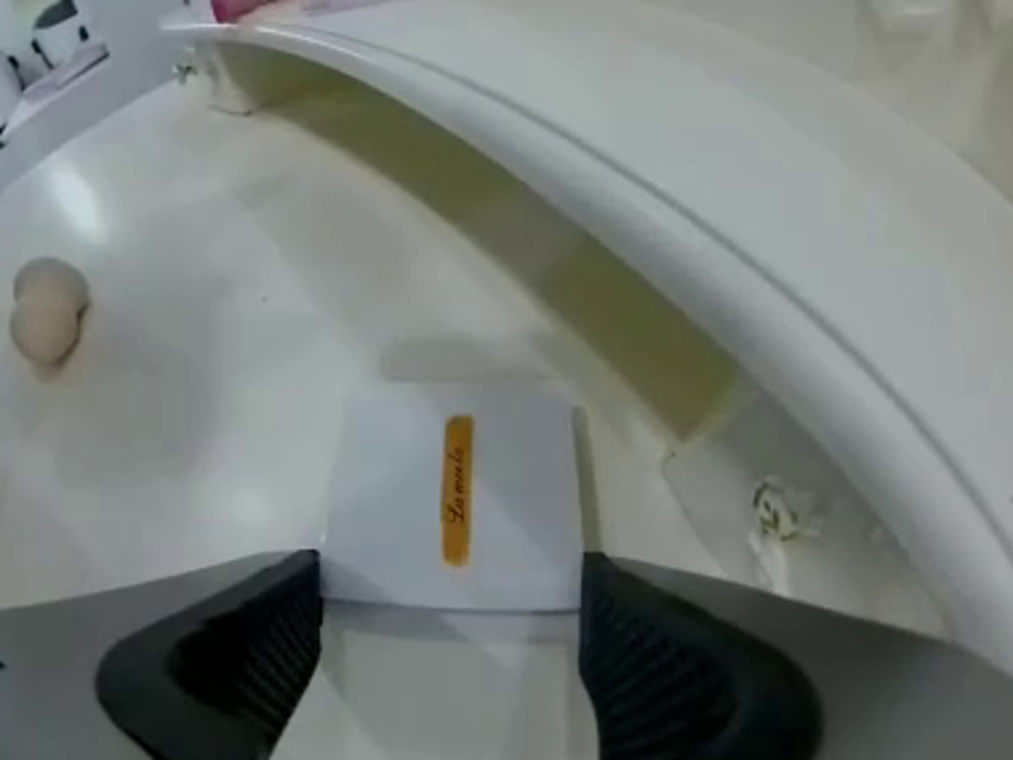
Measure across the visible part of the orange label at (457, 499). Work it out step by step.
Physical size ≈ 4.0 cm
Edges: (457, 417), (457, 566)
Size in the image = 566 − 417 = 149 px
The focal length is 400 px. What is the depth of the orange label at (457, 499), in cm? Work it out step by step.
Depth = focal length × physical size / size in the image = 400 × 4.0 / 149 = 10.7 cm
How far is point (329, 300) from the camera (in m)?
0.17
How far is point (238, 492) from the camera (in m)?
0.13
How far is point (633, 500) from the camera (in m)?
0.12
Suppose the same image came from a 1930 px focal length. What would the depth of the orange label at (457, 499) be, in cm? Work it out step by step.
Depth = focal length × physical size / size in the image = 1930 × 4.0 / 149 = 51.8 cm
